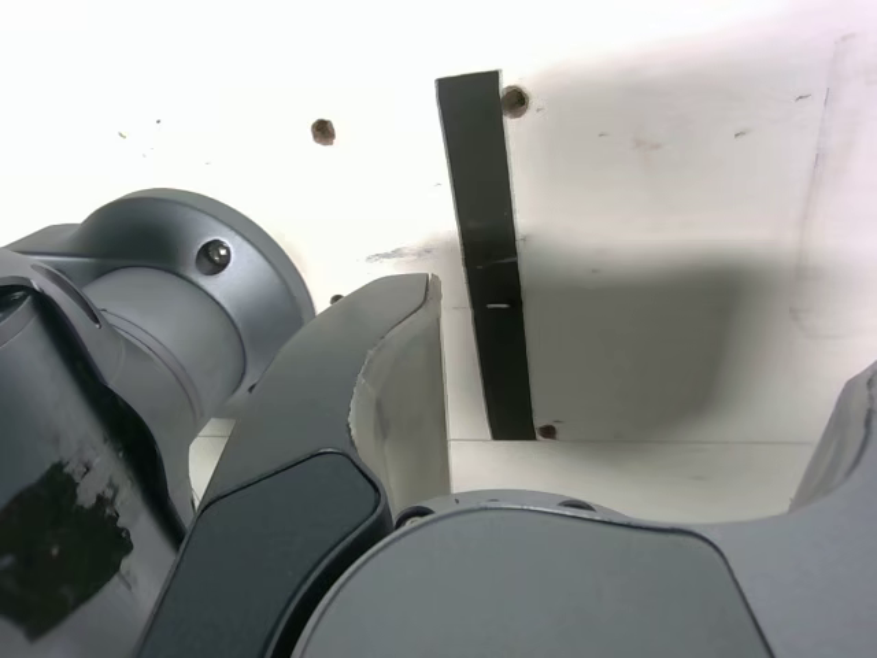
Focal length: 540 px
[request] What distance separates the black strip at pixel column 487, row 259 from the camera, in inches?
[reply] In this image, the depth of the black strip at pixel column 487, row 259 is roughly 8 in.
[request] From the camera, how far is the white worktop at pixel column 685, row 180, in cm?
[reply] Measured from the camera, the white worktop at pixel column 685, row 180 is 17 cm away.
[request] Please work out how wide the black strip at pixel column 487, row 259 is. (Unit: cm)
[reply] A gripper closing on the black strip at pixel column 487, row 259 needs an opening of about 2 cm.
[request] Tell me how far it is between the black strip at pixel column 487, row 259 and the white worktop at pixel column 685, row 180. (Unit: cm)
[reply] The black strip at pixel column 487, row 259 and the white worktop at pixel column 685, row 180 are 7 cm apart.
